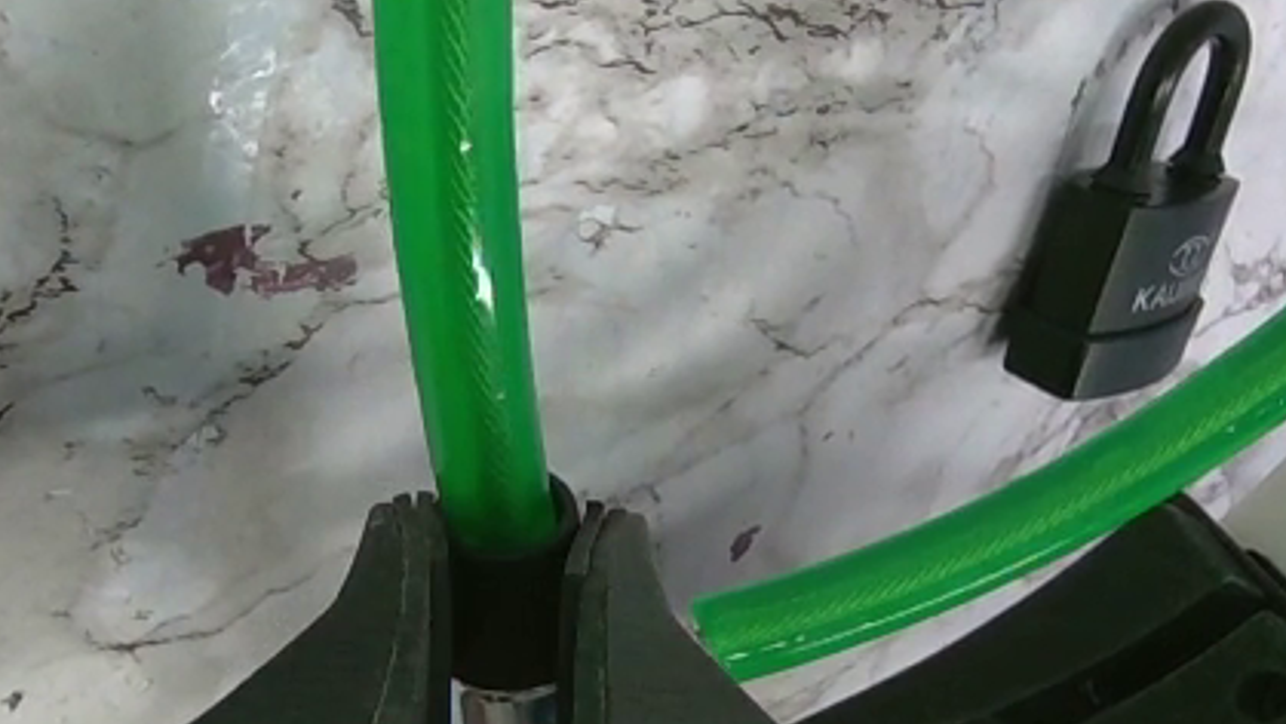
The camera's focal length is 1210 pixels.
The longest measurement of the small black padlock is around 9.0 centimeters.
